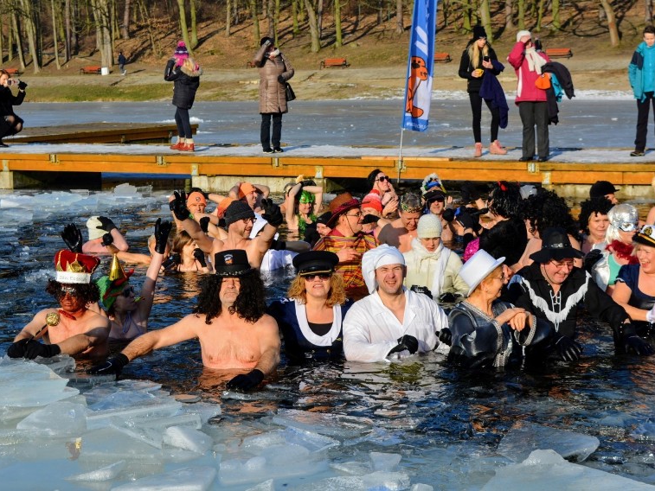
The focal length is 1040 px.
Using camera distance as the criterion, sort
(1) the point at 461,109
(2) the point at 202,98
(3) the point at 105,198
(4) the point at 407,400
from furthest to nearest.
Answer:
(2) the point at 202,98 > (1) the point at 461,109 > (3) the point at 105,198 > (4) the point at 407,400

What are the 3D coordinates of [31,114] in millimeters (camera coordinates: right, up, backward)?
(-11425, 5061, -40435)

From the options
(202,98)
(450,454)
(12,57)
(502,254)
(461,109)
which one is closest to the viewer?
(450,454)

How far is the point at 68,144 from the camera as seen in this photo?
21.6 meters

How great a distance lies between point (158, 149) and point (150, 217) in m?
4.71

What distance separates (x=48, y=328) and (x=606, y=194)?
549 centimetres

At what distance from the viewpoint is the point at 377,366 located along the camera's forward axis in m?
7.85

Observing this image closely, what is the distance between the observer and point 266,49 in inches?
662

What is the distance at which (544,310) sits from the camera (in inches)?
309

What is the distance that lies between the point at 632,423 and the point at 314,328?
2.43 m

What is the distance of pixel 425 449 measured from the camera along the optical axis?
6.13 meters

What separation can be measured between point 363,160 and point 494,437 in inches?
446

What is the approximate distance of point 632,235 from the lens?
868 cm

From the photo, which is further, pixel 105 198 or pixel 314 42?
pixel 314 42

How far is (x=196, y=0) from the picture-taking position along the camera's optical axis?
7151 centimetres

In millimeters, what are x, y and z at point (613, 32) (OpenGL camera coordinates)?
(13473, 10034, -49052)

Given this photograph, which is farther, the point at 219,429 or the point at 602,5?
the point at 602,5

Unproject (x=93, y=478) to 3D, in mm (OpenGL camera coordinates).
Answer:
(-1251, -1244, -5584)

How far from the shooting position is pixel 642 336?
8.65 metres

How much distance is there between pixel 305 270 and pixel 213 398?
1.16 meters

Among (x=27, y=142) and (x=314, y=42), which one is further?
(x=314, y=42)

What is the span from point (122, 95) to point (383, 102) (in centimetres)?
1839

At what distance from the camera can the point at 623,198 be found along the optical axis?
625 inches
